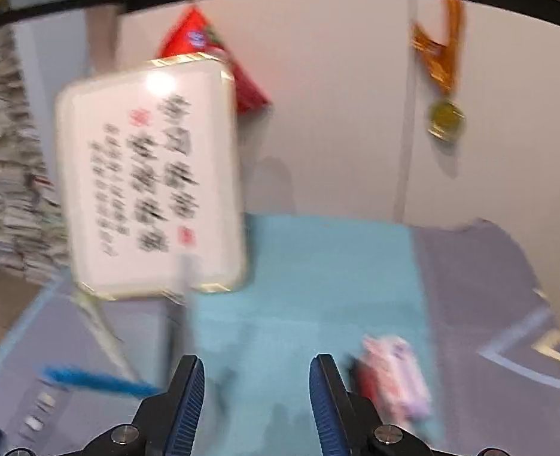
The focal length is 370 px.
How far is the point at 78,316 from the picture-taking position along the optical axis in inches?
13.39

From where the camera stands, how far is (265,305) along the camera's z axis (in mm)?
352

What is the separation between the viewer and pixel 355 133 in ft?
1.933

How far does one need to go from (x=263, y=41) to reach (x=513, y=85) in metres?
0.401

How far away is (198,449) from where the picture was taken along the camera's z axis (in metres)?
0.225

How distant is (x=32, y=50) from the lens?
571mm

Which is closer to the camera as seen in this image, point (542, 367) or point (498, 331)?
point (542, 367)

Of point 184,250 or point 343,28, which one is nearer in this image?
point 184,250

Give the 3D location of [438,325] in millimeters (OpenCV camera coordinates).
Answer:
(151, 89, 318)

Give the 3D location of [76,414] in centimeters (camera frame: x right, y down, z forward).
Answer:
(-16.9, 15.1, 24.3)

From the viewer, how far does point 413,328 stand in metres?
0.317

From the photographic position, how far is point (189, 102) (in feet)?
1.131

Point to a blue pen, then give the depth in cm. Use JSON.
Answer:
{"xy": [100, 381], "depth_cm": 17.6}

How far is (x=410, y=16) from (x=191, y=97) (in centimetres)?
36.1

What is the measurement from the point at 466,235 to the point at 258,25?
44.0cm

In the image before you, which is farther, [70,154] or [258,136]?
[258,136]

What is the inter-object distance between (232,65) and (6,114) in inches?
29.60

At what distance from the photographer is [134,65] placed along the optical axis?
0.615 m
